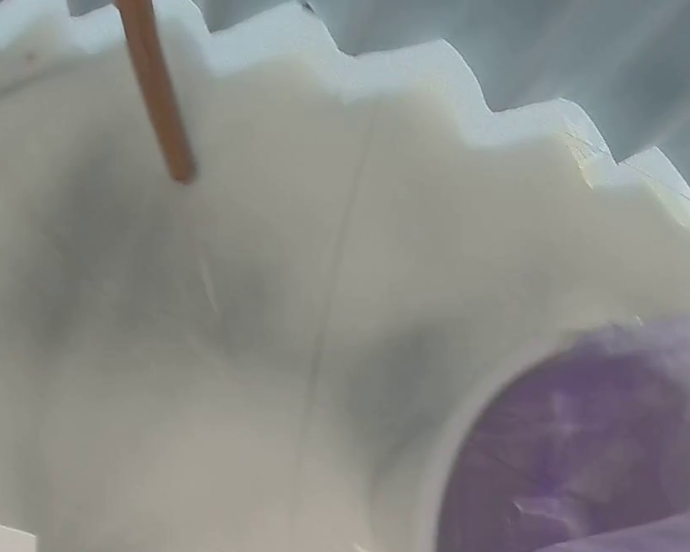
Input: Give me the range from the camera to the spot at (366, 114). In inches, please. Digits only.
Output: 22.2
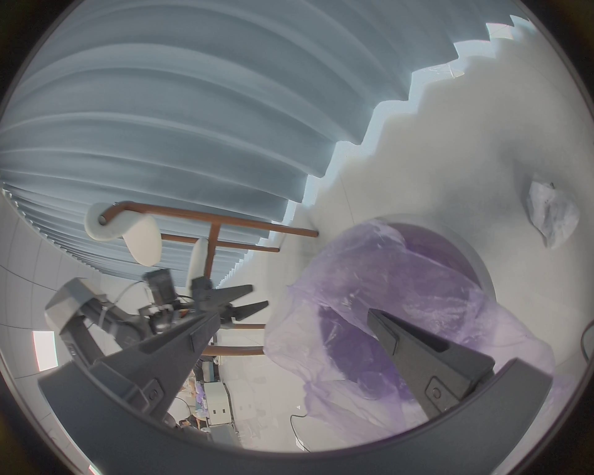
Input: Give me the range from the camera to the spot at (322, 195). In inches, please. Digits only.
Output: 26.4
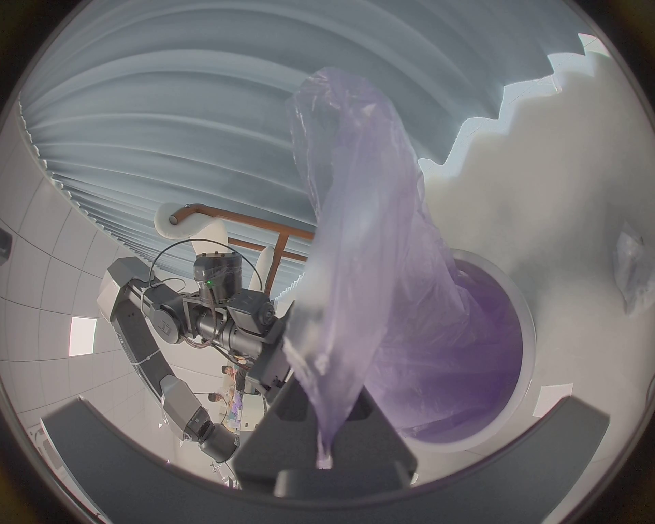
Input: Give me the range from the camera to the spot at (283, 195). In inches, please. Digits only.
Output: 29.6
